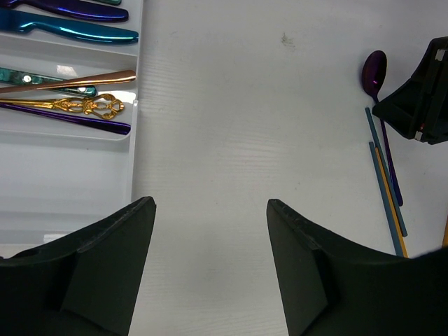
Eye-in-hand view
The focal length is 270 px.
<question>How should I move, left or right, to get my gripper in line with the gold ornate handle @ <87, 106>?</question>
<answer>left</answer>
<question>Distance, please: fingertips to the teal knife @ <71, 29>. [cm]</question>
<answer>about 23 cm</answer>
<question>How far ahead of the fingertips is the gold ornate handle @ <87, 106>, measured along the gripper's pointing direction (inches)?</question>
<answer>about 5 in</answer>
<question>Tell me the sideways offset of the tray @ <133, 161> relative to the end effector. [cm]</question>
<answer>9 cm left</answer>
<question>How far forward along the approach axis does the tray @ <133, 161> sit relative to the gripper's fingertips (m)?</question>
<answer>about 0.11 m</answer>
